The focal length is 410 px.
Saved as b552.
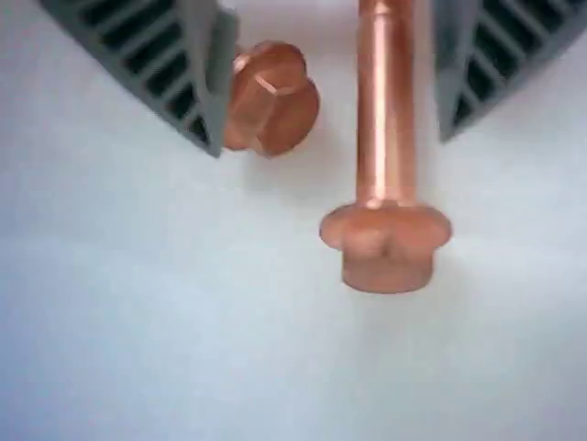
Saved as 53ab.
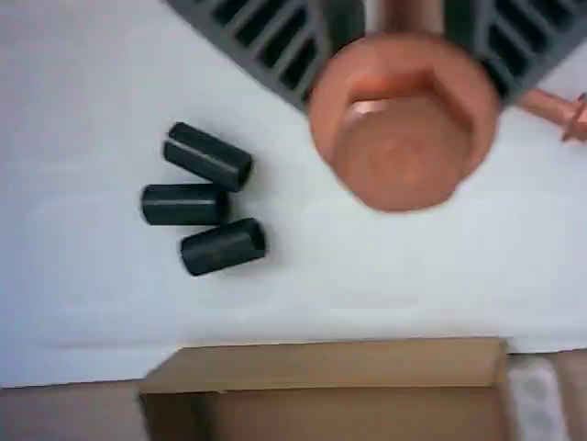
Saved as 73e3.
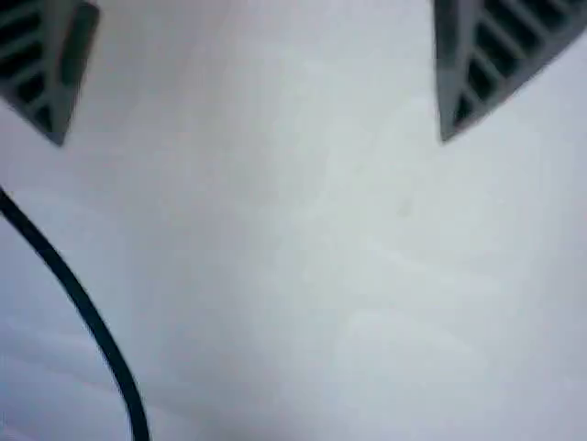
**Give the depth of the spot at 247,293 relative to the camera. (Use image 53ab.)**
Around 0.346 m.

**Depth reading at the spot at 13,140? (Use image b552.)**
Around 0.155 m.

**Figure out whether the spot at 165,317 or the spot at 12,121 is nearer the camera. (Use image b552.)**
The spot at 12,121.

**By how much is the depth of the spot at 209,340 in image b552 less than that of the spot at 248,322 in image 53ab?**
0.164 m.

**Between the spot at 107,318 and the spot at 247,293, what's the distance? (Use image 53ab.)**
Around 0.120 m.

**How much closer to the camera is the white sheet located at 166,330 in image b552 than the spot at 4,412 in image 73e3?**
0.031 m.

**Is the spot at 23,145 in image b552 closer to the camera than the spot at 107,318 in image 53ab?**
Yes.

